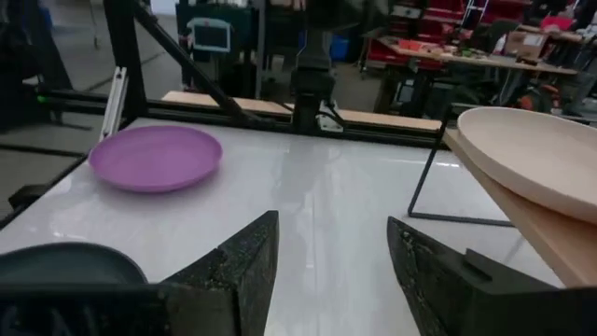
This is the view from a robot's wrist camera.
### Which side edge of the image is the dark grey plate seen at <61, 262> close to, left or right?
left

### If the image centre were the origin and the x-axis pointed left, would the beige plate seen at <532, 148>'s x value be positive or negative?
negative

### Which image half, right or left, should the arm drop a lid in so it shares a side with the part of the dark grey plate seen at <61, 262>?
left

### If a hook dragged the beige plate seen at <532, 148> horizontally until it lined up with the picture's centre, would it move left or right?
left

